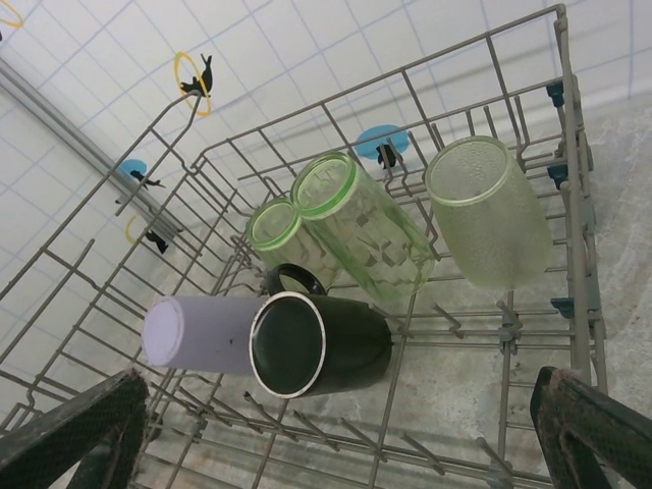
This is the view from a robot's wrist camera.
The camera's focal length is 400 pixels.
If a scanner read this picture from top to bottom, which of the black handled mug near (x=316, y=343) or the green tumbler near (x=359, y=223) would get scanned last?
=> The black handled mug.
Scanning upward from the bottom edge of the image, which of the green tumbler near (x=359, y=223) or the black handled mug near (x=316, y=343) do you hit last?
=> The green tumbler.
